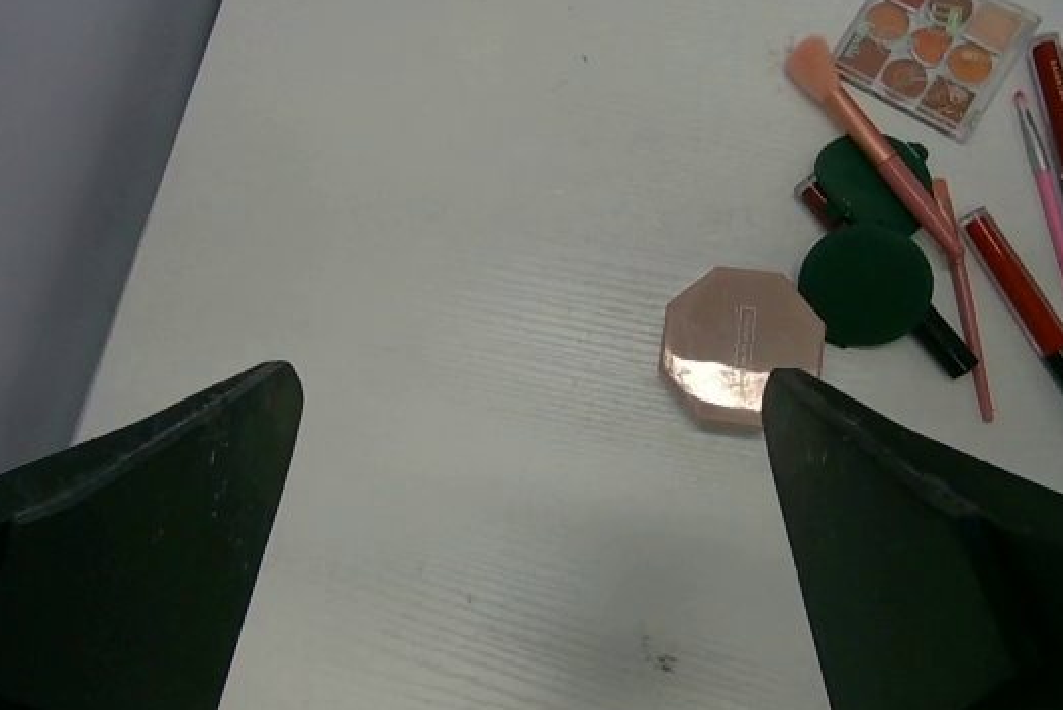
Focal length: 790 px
> In a mirrored, selfie-style preview of this shot, which way from the dark green disc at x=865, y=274 is the dark red gloss tube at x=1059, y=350: right or left?
left
> Cutting the print down the middle and keeping only the left piece, would you still have most of the dark red gloss tube?
no
> Swinging the camera right or left: which one points it more away from the dark green disc?
left
